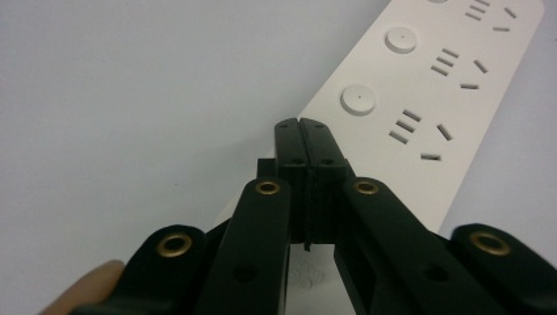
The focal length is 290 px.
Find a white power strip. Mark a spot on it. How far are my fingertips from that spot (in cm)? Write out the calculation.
Where the fingertips would meet: at (304, 162), depth ≈ 11.2 cm
White power strip: at (422, 99), depth ≈ 13.2 cm
Ahead = object depth − fingertip depth = 13.2 − 11.2 = 2.0 cm
Right of the fingertips ≈ 5.7 cm
Down from the fingertips ≈ -2.9 cm
Total distance = √(ahead² + right² + down²) = √(2.0² + 5.7² + (-2.9)²) = 6.7 cm
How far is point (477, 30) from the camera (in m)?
0.148
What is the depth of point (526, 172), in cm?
15.2
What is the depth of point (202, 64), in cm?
18.6
